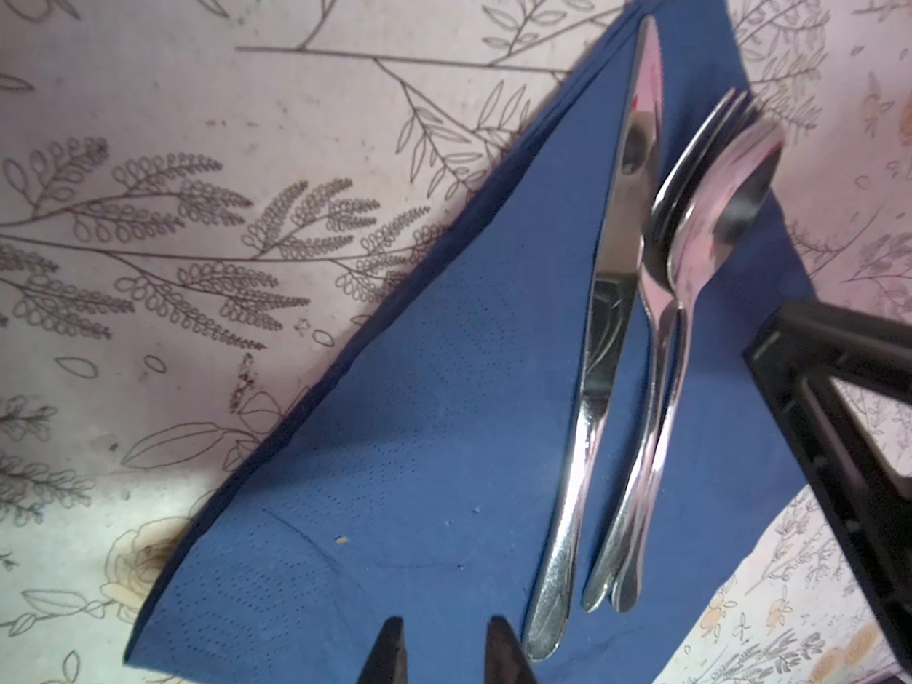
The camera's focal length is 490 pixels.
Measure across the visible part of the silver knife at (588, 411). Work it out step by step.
Physical size ~ 18.5 cm
Endpoints: (540, 660), (660, 48)
Apparent size = sqrt((660 - 540)**2 + (660 - 48)**2) = 624 px
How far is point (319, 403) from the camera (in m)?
0.114
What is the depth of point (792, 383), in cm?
12.3
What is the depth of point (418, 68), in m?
0.103
